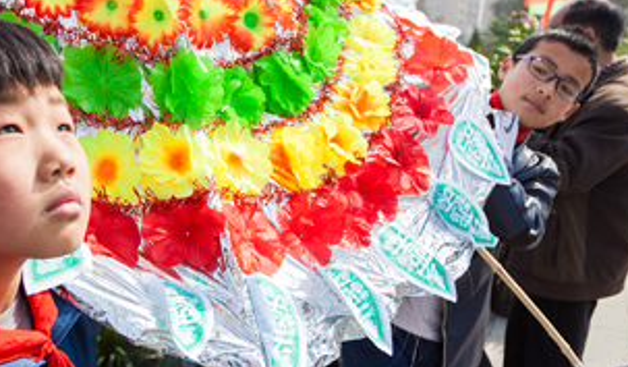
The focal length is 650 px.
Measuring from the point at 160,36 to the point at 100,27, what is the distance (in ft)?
0.33

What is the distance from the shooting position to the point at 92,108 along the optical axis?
1.04m

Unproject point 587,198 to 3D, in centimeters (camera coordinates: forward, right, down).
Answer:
(259, 103, 6)

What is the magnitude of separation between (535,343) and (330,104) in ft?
5.79

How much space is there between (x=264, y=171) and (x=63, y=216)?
0.42 meters

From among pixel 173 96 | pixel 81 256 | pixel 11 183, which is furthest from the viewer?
pixel 173 96

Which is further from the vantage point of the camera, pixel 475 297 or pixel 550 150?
pixel 550 150

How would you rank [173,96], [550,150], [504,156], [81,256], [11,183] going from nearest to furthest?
[11,183] → [81,256] → [173,96] → [504,156] → [550,150]

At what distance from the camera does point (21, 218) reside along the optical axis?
0.75 meters

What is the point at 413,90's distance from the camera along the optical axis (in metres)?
1.44

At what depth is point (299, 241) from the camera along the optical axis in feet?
3.64

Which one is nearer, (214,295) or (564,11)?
(214,295)

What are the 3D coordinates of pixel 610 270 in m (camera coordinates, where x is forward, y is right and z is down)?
(2.59, 1.12, 0.33)

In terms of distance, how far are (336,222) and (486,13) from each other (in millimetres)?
77224

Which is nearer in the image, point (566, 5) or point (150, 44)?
point (150, 44)

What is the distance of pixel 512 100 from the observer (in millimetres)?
1840

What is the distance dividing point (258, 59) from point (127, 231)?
428mm

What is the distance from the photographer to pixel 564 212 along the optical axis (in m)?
2.56

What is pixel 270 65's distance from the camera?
1.24 m

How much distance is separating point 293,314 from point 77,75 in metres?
0.52

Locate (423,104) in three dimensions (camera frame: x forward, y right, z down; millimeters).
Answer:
(1418, 228, -166)

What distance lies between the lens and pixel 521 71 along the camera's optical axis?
1882mm

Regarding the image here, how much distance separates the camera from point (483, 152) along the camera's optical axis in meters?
1.41
